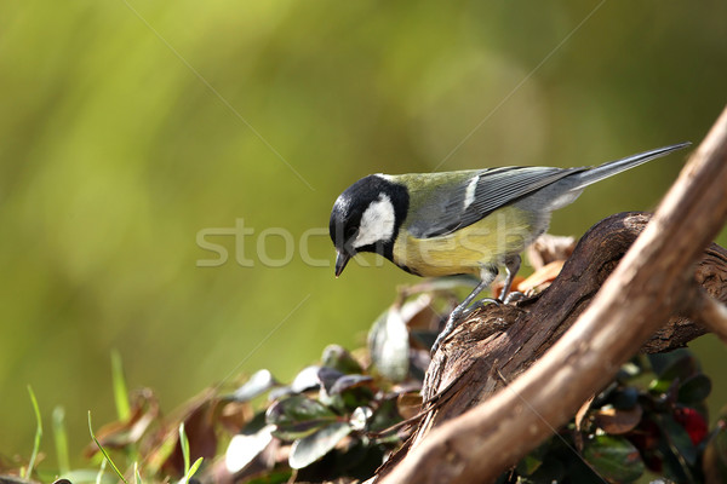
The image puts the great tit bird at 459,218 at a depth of thirty-six centimetres.
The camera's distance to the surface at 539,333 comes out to twenty-seven centimetres.
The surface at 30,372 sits forty-three centimetres from the camera.
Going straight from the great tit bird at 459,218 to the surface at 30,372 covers twenty centimetres.
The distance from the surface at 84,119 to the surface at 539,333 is twenty-four centimetres.
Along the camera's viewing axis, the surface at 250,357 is forty-three centimetres out.
